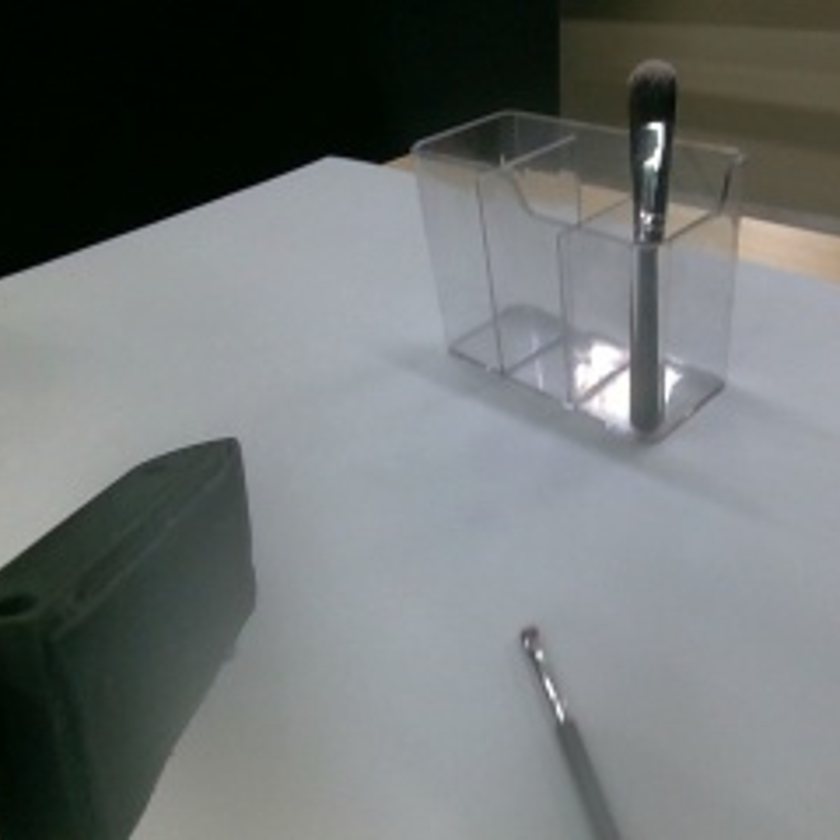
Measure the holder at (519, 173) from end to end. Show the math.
Real size ≈ 13.1 cm
Edges: (433, 262), (733, 287)
Apparent size = √((733 − 433)² + (287 − 262)²) = 301 px
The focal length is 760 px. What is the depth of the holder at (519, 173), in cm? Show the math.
Depth = focal length × real size ÷ apparent size = 760 × 13.1 ÷ 301 = 33.1 cm
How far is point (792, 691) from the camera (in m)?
0.21
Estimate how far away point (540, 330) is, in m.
0.31
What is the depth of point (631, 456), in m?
0.30
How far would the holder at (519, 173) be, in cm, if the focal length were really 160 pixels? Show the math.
Depth = focal length × real size ÷ apparent size = 160 × 13.1 ÷ 301 = 7.0 cm
